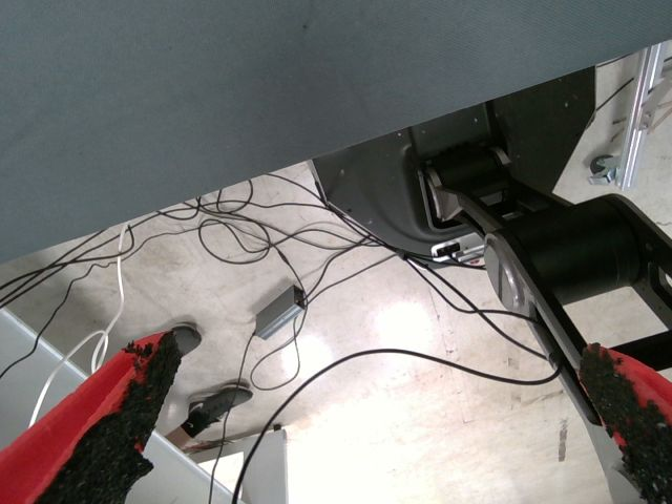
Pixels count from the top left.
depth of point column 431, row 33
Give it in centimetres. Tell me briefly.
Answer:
From the lens, point column 431, row 33 is about 20.8 centimetres away.
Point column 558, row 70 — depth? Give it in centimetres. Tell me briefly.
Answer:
From the viewpoint of this photo, point column 558, row 70 is 22.9 centimetres away.
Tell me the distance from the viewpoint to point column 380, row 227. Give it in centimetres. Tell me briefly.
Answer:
The range from the camera to point column 380, row 227 is 101.4 centimetres.
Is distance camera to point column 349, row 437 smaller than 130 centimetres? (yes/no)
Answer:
no
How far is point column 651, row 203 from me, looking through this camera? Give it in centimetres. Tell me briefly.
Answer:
The range from the camera to point column 651, row 203 is 153.6 centimetres.
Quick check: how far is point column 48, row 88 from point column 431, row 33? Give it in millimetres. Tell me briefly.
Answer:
Measured point to point, point column 48, row 88 and point column 431, row 33 are 192 millimetres apart.
